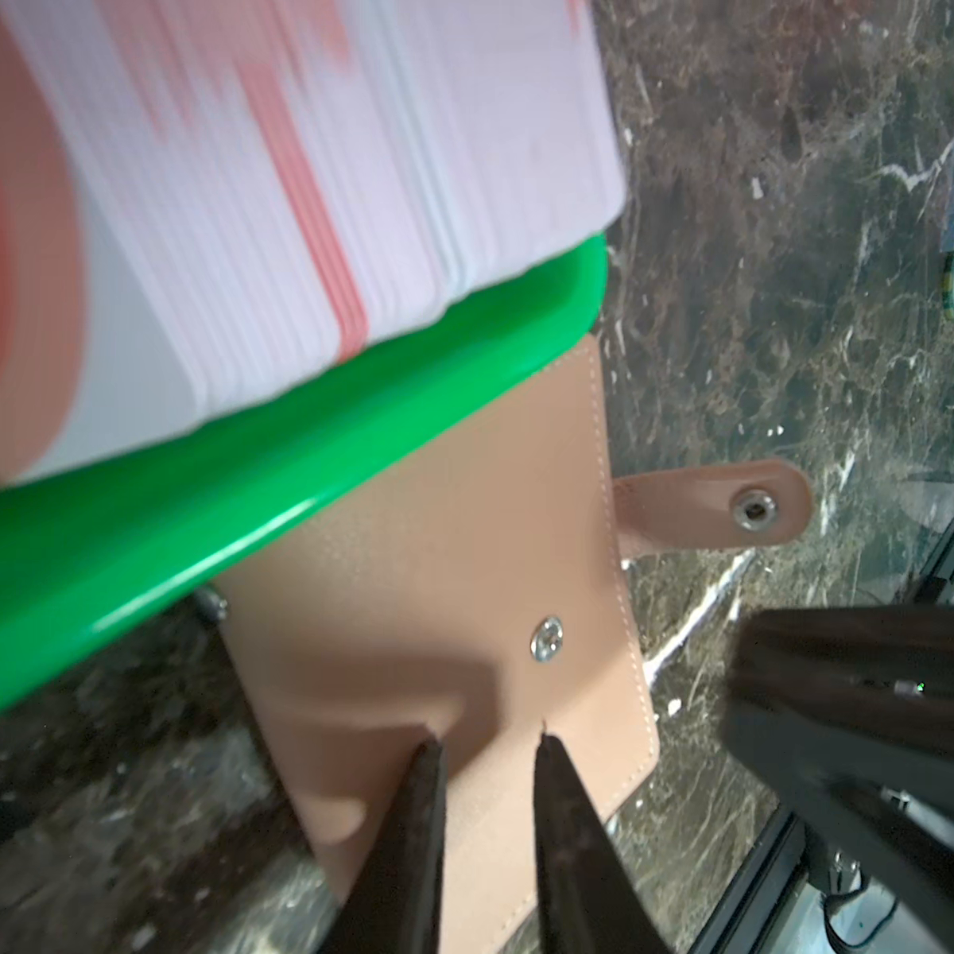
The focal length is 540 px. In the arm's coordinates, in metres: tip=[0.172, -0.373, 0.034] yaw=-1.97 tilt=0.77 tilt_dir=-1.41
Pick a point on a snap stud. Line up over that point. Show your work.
Snap stud: at (547, 639)
Going straight down, the gripper lands at: (473, 756)
Gap right in the image ~ 0.018 m
Gap up in the image ~ 0.016 m
Image right, in the arm's axes = (cos(yaw), sin(yaw)) = (cos(-1.97), sin(-1.97)) = (-0.389, -0.921)
Image up, in the arm's axes = (-sin(yaw), cos(yaw)) = (0.921, -0.389)
Move = gap right * image right + gap up * image up = 0.018 * (-0.389, -0.921) + 0.016 * (0.921, -0.389) = (0.008, -0.023) m
New position = tip + move = (0.172, -0.373) + (0.008, -0.023) = (0.180, -0.396) m
Length of the move = sqrt(0.008**2 + (-0.023)**2) = 0.024 m
Already lined up (within 0.02 m)? 0.024 >= 0.02, so no
